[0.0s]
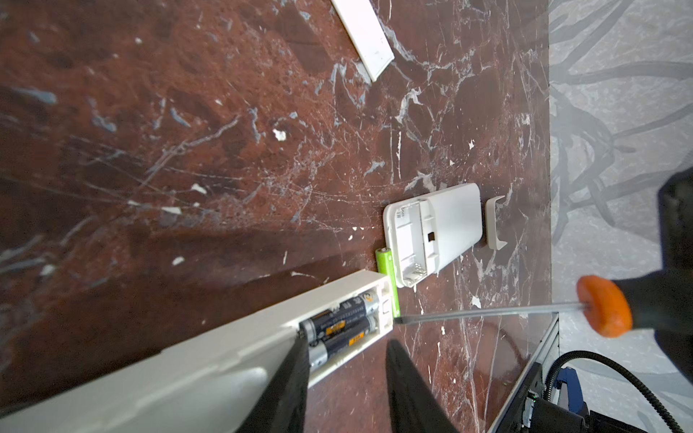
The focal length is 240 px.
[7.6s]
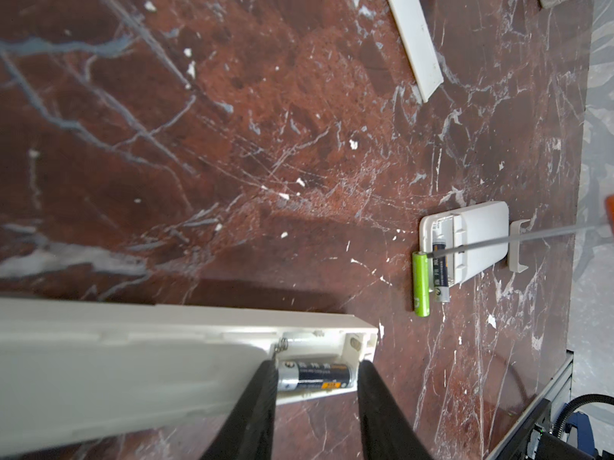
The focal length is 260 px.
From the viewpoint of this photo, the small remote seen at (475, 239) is 202 millimeters away.
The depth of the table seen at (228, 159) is 108 millimeters.
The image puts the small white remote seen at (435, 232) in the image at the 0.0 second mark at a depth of 174 millimeters.
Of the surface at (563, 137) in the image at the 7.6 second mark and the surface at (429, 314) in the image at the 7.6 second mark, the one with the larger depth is the surface at (563, 137) in the image at the 7.6 second mark.
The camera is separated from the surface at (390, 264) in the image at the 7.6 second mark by 171 millimeters.
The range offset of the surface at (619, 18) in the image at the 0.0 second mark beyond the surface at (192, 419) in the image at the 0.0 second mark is 399 millimeters.
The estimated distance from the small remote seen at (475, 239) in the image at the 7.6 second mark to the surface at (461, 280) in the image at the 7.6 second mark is 33 millimeters.
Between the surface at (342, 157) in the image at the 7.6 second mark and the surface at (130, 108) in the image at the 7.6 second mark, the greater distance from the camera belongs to the surface at (342, 157) in the image at the 7.6 second mark.
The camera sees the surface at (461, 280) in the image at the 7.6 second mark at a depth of 200 millimeters.
